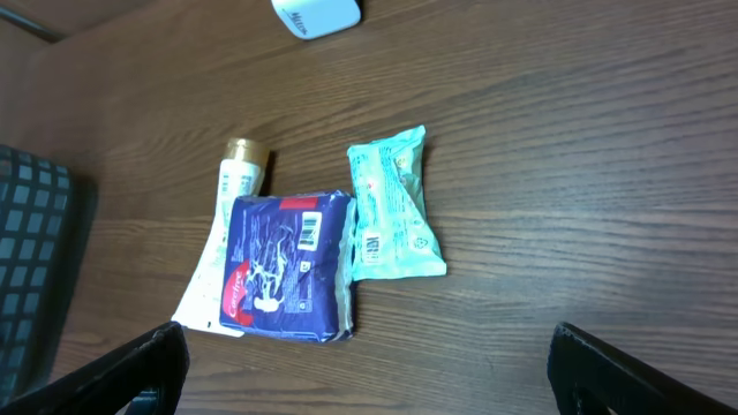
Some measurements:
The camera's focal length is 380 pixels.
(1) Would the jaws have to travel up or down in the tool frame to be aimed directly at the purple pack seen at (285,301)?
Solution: Down
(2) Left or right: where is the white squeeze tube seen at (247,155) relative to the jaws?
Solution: Left
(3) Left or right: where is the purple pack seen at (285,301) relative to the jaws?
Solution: Left
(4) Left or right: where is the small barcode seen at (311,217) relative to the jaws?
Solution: Left
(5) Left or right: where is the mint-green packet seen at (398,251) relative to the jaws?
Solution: Right
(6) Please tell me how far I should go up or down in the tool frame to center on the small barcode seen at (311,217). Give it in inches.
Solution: Down by 2.8 inches
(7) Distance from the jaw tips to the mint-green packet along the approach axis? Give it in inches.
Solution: Approx. 8.0 inches
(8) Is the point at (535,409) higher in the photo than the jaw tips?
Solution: No
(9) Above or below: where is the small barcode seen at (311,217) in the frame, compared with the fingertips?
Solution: Above
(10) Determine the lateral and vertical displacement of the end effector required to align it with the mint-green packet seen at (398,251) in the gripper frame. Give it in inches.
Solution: Right by 1.0 inches, then down by 3.8 inches
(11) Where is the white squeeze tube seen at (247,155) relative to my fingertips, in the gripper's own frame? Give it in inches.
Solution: Left by 5.1 inches, then down by 1.8 inches, then forward by 12.3 inches
